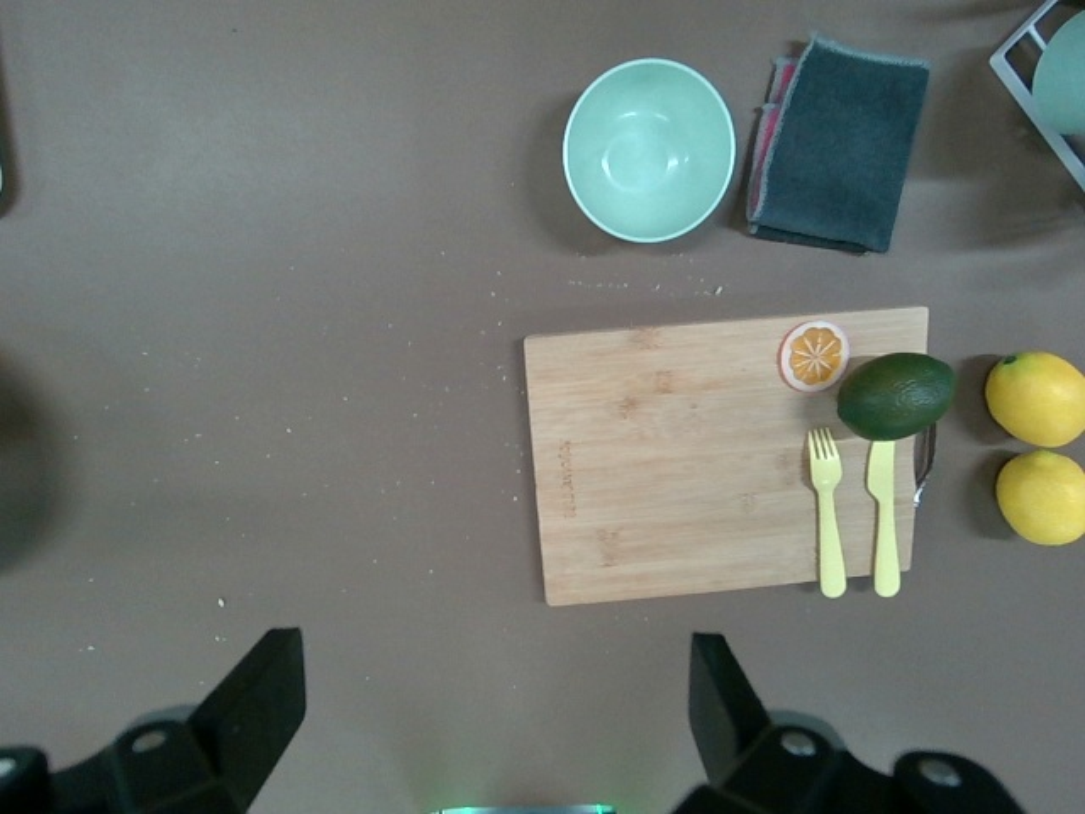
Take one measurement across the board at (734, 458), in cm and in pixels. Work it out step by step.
Actual span ≈ 23.6 cm
Edges: (724, 322), (745, 588)
Apparent span = √((745 − 724)² + (588 − 322)²) = 267 px
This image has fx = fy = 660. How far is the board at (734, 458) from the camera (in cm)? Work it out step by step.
Depth = focal length × actual span / apparent span = 660 × 23.6 / 267 = 58.3 cm
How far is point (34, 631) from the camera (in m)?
0.57
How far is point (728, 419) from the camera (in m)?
0.54
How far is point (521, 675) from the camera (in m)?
0.61
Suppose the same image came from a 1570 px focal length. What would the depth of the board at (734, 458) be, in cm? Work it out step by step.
Depth = focal length × actual span / apparent span = 1570 × 23.6 / 267 = 138.8 cm
